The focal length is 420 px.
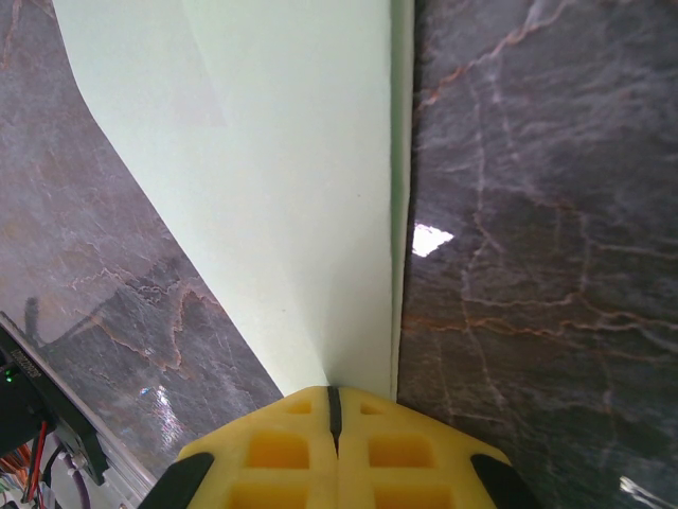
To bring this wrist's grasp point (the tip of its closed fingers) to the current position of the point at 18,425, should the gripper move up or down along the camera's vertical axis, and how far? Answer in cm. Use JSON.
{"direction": "down", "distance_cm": 10.2}

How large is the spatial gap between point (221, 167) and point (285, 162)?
19 millimetres

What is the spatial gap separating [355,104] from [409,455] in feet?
0.194

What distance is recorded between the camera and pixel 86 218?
0.476 ft

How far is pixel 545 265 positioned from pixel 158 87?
3.27 inches

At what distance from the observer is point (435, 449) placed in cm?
6.7

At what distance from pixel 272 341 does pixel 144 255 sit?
0.056m

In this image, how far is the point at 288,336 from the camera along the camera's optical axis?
0.095 meters

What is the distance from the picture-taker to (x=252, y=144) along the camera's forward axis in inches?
3.02

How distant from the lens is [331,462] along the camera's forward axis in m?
0.061

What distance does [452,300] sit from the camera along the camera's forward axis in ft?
0.212

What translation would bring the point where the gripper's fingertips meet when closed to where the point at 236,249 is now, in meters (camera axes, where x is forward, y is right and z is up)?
(0.001, -0.025, 0.035)

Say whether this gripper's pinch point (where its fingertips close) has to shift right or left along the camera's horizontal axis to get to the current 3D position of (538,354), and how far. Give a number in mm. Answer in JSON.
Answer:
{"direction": "right", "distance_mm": 28}

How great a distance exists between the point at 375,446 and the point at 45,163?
0.501 ft

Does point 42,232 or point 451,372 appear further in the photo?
point 42,232

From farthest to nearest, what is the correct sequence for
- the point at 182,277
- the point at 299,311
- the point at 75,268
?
the point at 75,268 → the point at 182,277 → the point at 299,311

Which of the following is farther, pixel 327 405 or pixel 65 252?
pixel 65 252

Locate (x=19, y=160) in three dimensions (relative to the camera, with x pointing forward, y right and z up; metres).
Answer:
(0.165, -0.131, 0.036)

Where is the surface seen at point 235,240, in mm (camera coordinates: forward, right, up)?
(93, -24, 2)

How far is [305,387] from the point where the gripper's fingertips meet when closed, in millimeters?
11

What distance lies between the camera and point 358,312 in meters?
0.077

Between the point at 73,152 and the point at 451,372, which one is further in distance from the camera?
the point at 73,152

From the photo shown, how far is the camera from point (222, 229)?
0.094 meters

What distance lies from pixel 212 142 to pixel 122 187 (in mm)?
50

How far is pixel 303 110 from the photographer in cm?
6.6

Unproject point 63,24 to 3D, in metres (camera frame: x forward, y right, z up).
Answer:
(0.103, -0.070, 0.056)

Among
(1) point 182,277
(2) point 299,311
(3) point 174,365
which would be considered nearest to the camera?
(2) point 299,311
